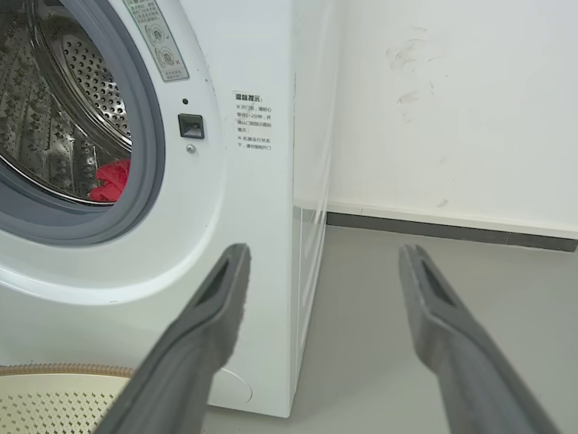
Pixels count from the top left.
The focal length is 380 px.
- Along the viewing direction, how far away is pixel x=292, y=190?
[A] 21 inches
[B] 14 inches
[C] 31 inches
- B
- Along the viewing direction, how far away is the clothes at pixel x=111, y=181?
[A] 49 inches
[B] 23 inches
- B
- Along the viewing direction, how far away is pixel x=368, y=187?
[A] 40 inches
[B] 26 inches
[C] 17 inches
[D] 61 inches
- A
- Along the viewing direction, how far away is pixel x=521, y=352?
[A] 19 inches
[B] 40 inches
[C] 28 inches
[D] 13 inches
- C
